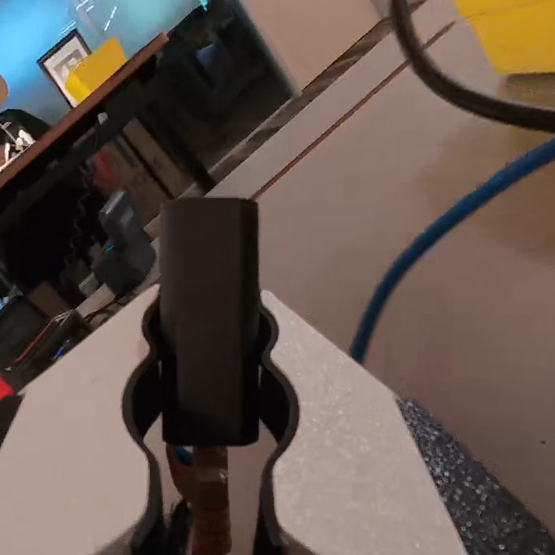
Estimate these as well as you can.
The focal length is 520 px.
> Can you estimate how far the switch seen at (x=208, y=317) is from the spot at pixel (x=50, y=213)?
180.3 centimeters
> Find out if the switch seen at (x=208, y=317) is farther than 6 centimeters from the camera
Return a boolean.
True
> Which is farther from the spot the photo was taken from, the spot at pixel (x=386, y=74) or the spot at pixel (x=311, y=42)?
The spot at pixel (x=311, y=42)
